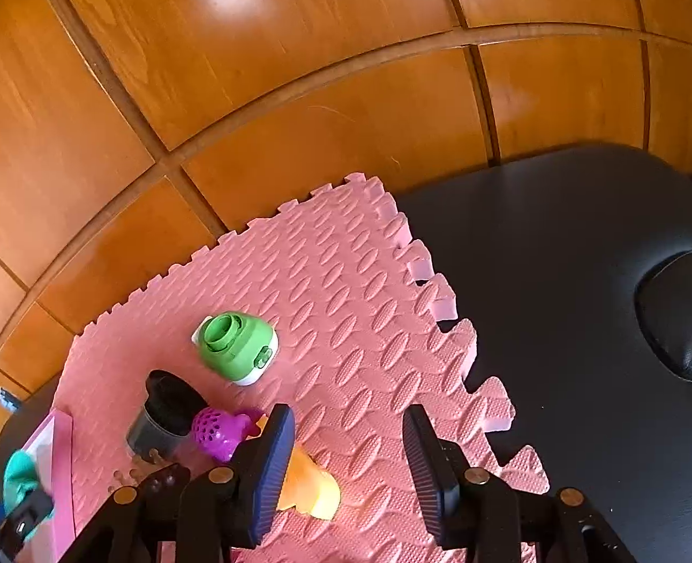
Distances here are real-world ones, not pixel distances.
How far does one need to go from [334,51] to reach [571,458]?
0.40 m

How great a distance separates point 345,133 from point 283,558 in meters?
0.40

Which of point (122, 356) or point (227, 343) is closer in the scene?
point (227, 343)

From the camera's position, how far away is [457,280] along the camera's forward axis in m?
0.23

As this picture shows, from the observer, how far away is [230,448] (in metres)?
0.17

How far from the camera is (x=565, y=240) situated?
0.23 m

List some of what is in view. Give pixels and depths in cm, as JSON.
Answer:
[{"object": "green plug-in", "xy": [237, 347], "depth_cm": 21.1}]

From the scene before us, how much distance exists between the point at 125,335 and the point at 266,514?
0.40 m

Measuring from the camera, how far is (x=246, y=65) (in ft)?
0.95

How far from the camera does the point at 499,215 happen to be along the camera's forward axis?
0.28 m

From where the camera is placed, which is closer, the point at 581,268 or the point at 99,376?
the point at 581,268

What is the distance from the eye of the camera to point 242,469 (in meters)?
0.07

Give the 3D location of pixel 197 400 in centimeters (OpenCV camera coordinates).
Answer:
(-10.9, 8.4, 21.3)

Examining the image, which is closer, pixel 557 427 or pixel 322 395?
pixel 557 427

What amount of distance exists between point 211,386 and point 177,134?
28.4 cm

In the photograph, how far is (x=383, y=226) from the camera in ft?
0.99

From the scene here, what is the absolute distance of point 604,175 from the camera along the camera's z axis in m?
0.28

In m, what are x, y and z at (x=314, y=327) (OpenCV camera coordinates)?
(-0.024, 0.034, 0.247)
